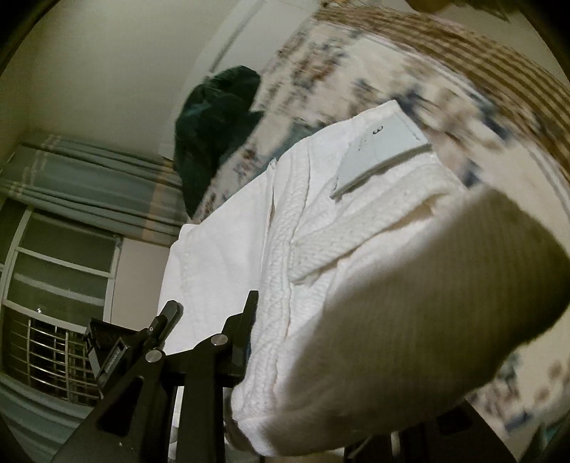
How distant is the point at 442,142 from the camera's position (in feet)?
0.444

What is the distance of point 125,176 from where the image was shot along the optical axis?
1.511 meters

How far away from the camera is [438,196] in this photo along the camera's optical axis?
6.5 centimetres

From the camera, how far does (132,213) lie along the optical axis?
4.757 feet

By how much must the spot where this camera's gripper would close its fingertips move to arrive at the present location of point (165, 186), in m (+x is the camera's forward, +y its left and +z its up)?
(1.620, 1.070, 0.540)

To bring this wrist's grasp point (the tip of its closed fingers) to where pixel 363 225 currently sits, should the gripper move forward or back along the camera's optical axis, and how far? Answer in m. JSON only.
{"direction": "back", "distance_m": 0.051}

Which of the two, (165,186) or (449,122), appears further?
(165,186)

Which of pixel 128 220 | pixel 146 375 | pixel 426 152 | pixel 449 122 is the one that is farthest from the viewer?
pixel 128 220

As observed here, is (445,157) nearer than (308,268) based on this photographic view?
No

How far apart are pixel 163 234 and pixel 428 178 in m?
1.817

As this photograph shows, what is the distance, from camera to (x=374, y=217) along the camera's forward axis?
0.076 m

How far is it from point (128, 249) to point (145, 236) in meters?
0.201

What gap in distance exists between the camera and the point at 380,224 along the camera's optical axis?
0.074 m

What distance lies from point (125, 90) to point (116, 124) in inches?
13.61

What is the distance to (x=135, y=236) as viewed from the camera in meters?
1.427

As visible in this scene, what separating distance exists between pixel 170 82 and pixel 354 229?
1781 mm

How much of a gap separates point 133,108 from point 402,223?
198.5 centimetres

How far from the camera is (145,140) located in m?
1.507

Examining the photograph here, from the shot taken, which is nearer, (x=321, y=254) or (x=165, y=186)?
(x=321, y=254)

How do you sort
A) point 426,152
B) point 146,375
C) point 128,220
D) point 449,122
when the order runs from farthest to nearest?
point 128,220 → point 449,122 → point 426,152 → point 146,375

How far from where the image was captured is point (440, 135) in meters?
0.137

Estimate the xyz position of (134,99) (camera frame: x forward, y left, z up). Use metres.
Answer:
(1.141, 1.157, 1.109)

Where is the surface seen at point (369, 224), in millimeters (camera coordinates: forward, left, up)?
(77, -32, 7)

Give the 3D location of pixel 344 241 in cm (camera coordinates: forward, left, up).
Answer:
(8.2, -2.3, 0.0)

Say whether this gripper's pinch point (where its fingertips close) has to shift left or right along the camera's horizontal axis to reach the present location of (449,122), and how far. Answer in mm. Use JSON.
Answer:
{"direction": "right", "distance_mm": 144}

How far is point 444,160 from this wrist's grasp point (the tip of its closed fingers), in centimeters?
16.8
